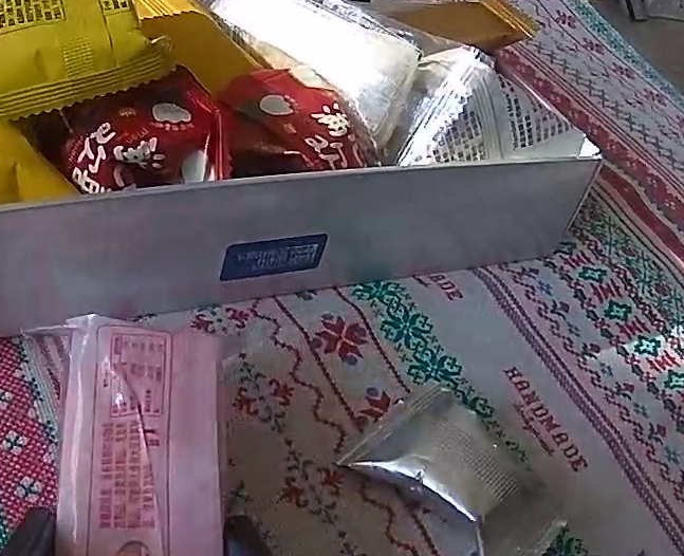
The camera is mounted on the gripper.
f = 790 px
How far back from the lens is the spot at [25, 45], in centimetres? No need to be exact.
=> 18
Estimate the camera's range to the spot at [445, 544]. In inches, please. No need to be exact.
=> 8
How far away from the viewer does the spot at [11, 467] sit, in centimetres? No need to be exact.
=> 18
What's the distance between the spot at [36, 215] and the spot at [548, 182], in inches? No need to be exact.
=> 7
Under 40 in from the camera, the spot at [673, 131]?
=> yes
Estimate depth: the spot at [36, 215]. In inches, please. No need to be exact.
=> 7
